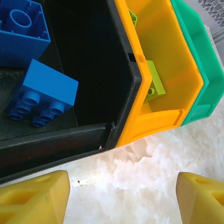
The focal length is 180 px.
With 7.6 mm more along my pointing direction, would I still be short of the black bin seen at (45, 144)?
Yes.
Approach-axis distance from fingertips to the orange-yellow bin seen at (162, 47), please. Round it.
Approximately 7 in.
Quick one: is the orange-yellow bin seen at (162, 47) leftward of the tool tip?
No.
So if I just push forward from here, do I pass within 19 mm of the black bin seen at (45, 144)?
No.
